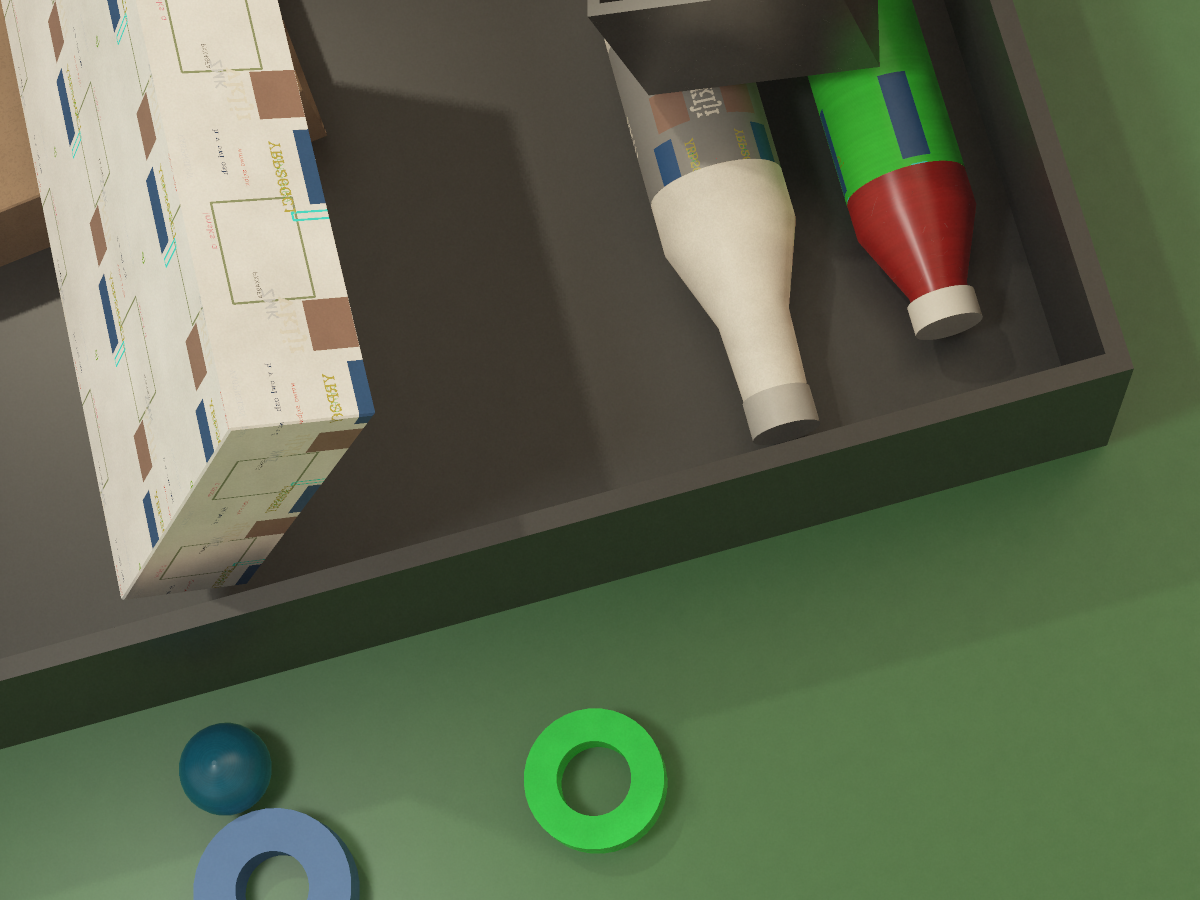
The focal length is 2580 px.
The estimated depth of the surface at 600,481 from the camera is 114.5 centimeters.
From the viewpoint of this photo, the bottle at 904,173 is 111.0 centimeters away.
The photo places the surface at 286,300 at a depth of 92.6 centimeters.
